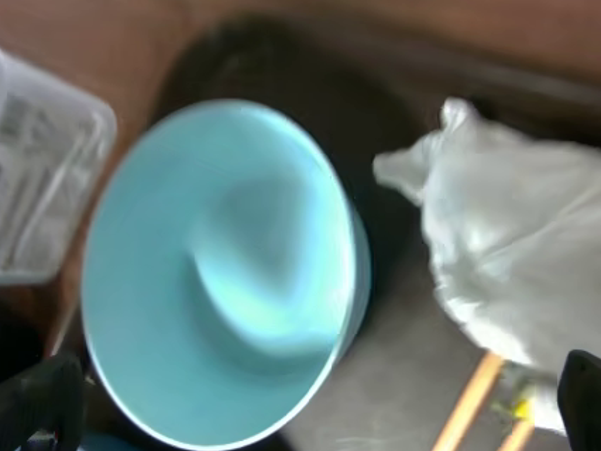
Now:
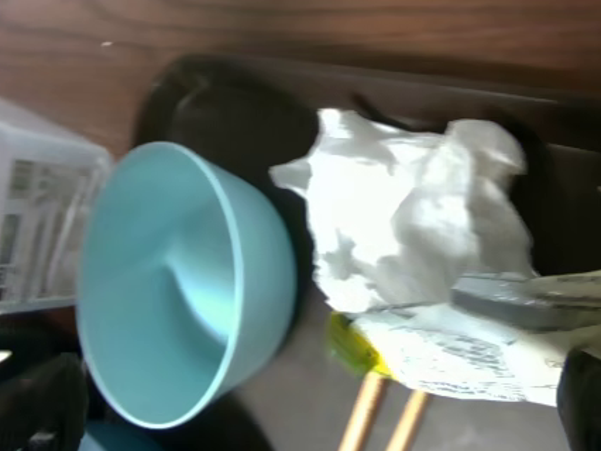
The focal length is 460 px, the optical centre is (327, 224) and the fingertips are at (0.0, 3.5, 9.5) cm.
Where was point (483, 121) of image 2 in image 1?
out of view
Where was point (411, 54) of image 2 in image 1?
[536, 57]
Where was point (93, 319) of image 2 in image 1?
[97, 308]
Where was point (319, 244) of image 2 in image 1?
[436, 254]
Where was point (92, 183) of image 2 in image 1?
[91, 141]
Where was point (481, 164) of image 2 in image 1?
out of view
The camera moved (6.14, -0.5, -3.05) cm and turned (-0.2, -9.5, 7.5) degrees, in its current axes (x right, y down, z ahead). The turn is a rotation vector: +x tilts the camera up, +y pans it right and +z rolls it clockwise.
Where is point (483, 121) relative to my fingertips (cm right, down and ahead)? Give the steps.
Same point in image 1: out of view, so can't triangulate
Depth by eye ~ 14.2 cm
Right of the camera = (x - centre x) * depth / focal length = (483 - 327) * 14.2 / 460 = 4.8 cm
Down from the camera = (y - centre y) * depth / focal length = (121 - 224) * 14.2 / 460 = -3.2 cm
From the fingertips = (right, down, depth) - fingertips = (4.8, -3.2, 14.2) - (0.0, 3.5, 9.5) = (4.8, -6.7, 4.7) cm
Would the fingertips close on that exact spot? no
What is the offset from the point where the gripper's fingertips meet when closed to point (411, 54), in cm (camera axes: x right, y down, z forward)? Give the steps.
Same point in image 1: (536, 57)
Lens distortion: small
Without the rotation = (536, 57) rotated by (0.2, 9.5, -7.5) degrees = (609, 6)
Shift in x = 609 - 411 = 198 px
Pixels from centre = 609 - 327 = 282 px
Depth = (focal length * move right - pixels from centre * move ahead) / shift = (460 * 6.14 - 282 * (-3.05)) / 198 = (2824.4 - (-860.1)) / 198 = 3684.5 / 198 = 18.6 cm
Right of the camera = (x - centre x) * depth / focal length = (411 - 327) * 18.6 / 460 = 3.4 cm
Down from the camera = (y - centre y) * depth / focal length = (54 - 224) * 18.6 / 460 = -6.9 cm
From the fingertips = (right, down, depth) - fingertips = (3.4, -6.9, 18.6) - (0.0, 3.5, 9.5) = (3.4, -10.4, 9.1) cm
Would the fingertips close on that exact spot? no
